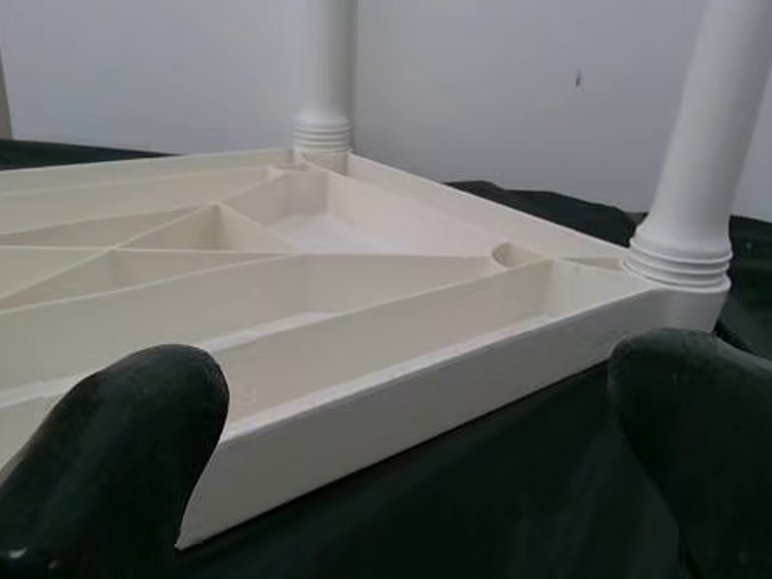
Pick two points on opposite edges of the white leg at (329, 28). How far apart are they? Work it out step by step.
True size ≈ 3.7 cm
Opposite edges: (303, 28), (351, 29)
Size in the image = √((351 − 303)² + (29 − 28)²) = 48 px
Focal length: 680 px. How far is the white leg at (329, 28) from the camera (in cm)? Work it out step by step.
Depth = focal length × true size ÷ size in the image = 680 × 3.7 ÷ 48 = 52.4 cm
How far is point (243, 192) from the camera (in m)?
0.487
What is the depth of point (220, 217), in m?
0.413
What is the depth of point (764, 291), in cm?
41.5
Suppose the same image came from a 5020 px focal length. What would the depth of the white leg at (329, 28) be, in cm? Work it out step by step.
Depth = focal length × true size ÷ size in the image = 5020 × 3.7 ÷ 48 = 387.0 cm
